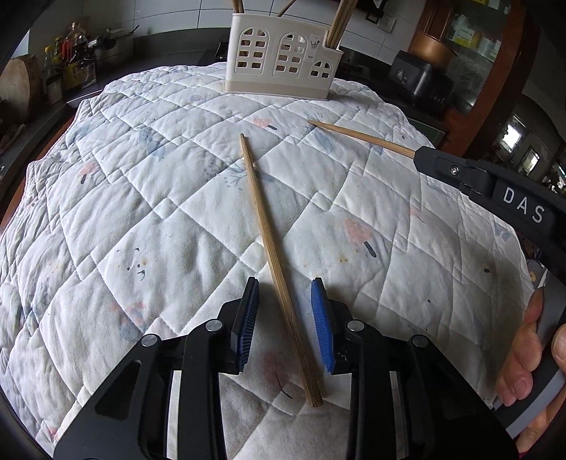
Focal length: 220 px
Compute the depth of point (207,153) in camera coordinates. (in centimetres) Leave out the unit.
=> 19.1
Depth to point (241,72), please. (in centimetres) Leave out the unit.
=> 27.8
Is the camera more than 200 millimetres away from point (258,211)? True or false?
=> false
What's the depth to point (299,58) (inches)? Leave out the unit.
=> 10.8
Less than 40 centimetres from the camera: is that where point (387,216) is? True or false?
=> true
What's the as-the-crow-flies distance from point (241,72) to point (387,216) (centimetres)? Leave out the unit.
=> 30.4
